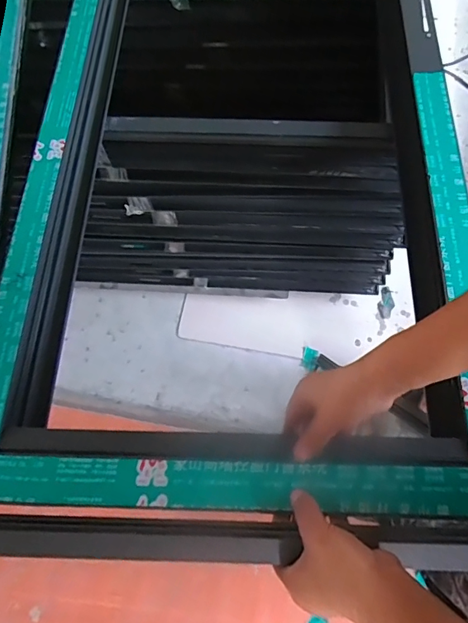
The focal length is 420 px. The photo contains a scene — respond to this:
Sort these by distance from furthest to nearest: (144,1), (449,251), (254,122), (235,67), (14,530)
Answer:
(235,67)
(144,1)
(254,122)
(449,251)
(14,530)

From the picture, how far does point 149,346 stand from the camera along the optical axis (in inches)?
55.62

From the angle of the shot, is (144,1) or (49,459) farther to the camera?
(144,1)

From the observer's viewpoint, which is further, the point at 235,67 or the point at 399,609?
the point at 235,67

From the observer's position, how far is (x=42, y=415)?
53.8cm

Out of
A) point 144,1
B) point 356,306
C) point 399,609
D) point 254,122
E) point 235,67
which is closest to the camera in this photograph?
point 399,609

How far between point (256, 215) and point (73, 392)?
0.87 meters

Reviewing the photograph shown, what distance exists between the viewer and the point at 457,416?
450mm

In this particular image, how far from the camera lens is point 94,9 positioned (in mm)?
639

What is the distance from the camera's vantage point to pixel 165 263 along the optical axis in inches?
49.27

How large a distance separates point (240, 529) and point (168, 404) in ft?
3.19

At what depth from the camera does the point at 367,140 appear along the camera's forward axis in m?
0.60

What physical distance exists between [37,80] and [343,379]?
1117 millimetres

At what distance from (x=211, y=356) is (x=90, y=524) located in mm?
952

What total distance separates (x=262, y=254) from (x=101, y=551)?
0.84m

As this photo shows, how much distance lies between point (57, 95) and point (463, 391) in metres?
0.67

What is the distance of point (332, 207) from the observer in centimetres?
85.6

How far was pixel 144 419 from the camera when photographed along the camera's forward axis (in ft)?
4.52

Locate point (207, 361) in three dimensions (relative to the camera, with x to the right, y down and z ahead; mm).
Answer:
(-77, 139, 1364)

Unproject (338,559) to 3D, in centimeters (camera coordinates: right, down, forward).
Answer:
(8.3, 18.8, 36.9)

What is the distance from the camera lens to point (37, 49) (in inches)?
37.70

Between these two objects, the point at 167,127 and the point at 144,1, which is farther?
the point at 144,1

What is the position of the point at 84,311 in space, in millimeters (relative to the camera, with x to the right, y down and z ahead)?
(-492, -17, 1464)
